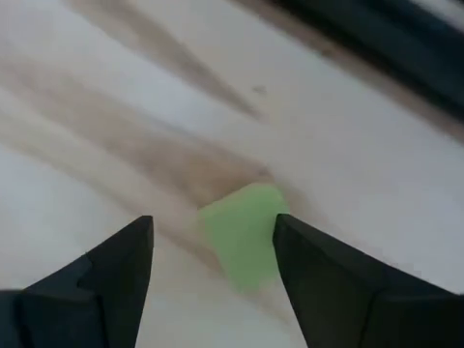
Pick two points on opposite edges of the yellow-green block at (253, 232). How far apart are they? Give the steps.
Actual size ≈ 3.8 cm
Edge pixels: (233, 194), (275, 275)
Size in pixels = sqrt((275 - 233)^2 + (275 - 194)^2) = 91 px
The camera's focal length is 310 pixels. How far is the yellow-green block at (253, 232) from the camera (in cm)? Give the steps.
Distance from the camera = focal length * actual size / size in pixels = 310 * 3.8 / 91 = 12.9 cm
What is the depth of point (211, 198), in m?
0.14
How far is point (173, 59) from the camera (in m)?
0.14
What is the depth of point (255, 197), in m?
0.13
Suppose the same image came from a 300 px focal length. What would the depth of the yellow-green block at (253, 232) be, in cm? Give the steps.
Distance from the camera = focal length * actual size / size in pixels = 300 * 3.8 / 91 = 12.5 cm
